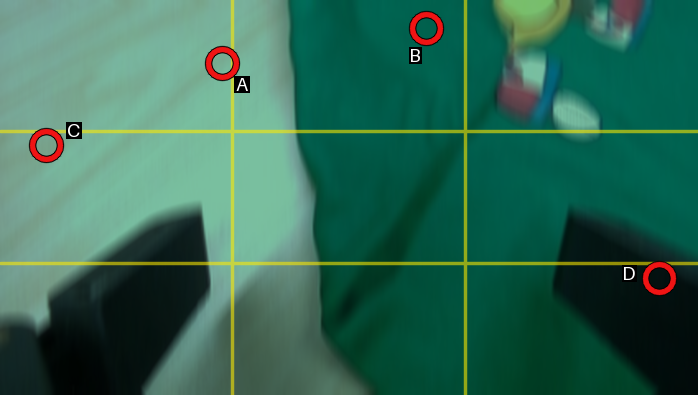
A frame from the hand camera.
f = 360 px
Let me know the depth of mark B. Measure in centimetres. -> approx. 14.6 cm
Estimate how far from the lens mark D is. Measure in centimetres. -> approx. 6.2 cm
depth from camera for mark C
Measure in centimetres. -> approx. 13.4 cm
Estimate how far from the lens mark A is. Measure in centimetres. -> approx. 15.4 cm
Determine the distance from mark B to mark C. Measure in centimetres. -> approx. 15.4 cm
